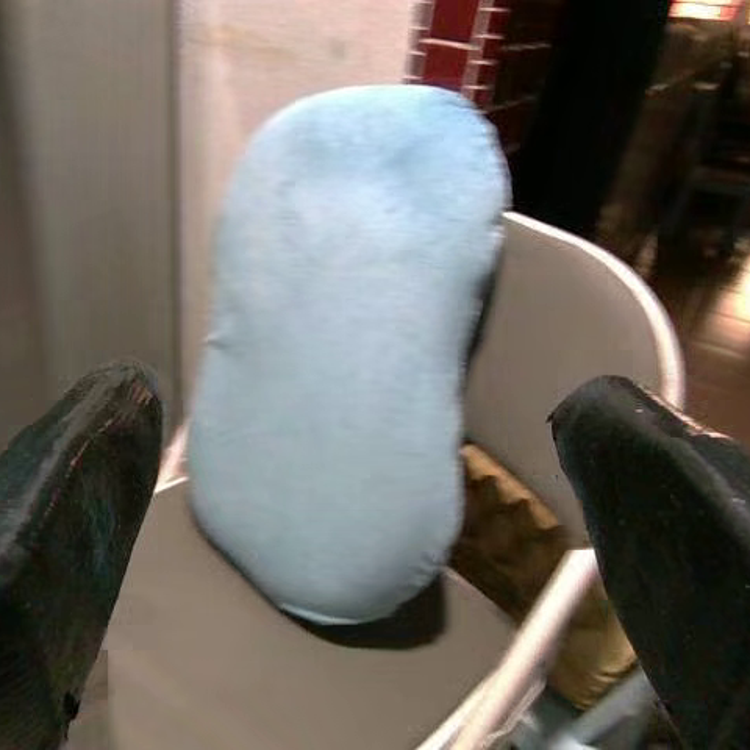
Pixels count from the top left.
At full length, the light blue cushion at (339, 346) measures close to 43.3cm.
The distance from the camera to the light blue cushion at (339, 346) is 47.7cm.
